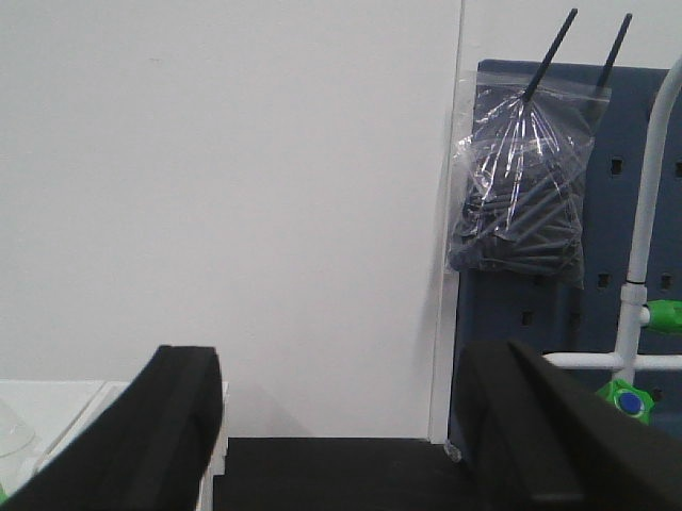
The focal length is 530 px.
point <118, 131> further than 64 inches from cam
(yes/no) No
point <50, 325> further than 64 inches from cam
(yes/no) No
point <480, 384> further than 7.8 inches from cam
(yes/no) No
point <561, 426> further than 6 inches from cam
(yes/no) No
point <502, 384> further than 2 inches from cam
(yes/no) Yes
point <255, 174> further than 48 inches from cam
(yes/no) No
